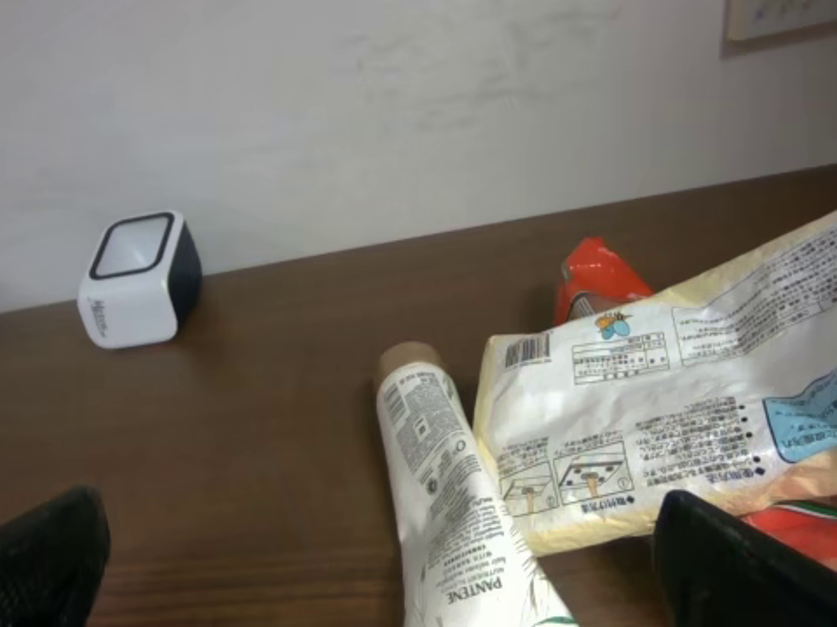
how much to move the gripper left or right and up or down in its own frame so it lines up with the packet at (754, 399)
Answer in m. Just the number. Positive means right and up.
0.135, -0.042

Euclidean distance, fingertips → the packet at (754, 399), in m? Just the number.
0.173

